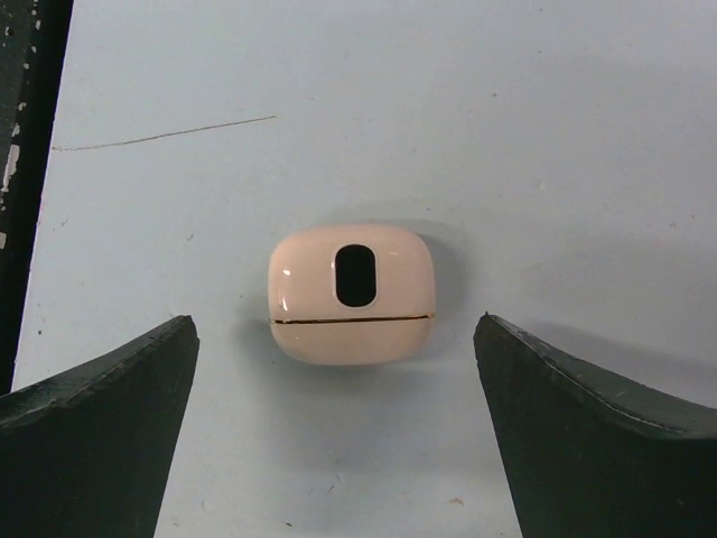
Input: How far does the hand need to go straight ahead to be even with the pale beige charging case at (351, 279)? Tell me briefly.
Output: 10 millimetres in the pointing direction.
Input: how far left-right is the pale beige charging case relative to the hand
Tell me briefly.
Output: Something like 5 millimetres to the right.
